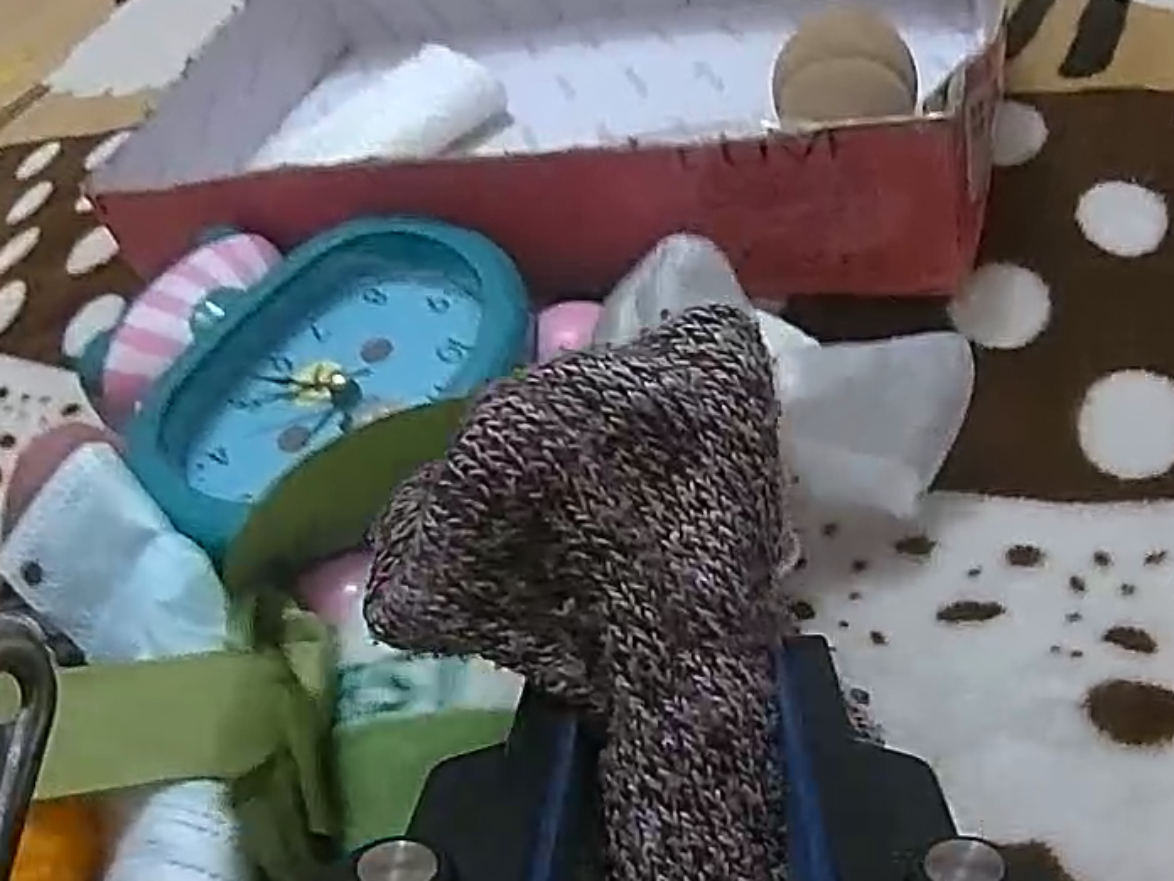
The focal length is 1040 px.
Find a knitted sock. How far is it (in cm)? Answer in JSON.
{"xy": [636, 569], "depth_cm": 11.6}
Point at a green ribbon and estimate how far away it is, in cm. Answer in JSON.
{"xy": [147, 706], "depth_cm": 15.1}
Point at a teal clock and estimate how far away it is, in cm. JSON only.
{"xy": [334, 382], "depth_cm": 24.2}
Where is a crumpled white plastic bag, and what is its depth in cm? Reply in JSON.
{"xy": [856, 382], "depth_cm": 19.0}
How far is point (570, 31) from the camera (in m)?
0.384
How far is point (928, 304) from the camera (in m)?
0.250
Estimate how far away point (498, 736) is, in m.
0.149
